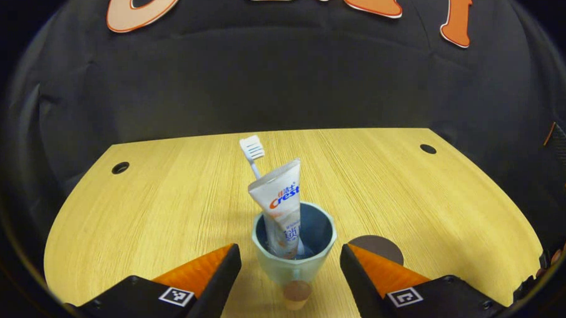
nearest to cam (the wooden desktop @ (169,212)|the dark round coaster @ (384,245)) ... the dark round coaster
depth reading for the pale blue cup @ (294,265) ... 14.7cm
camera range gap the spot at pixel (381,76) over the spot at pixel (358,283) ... 36.5cm
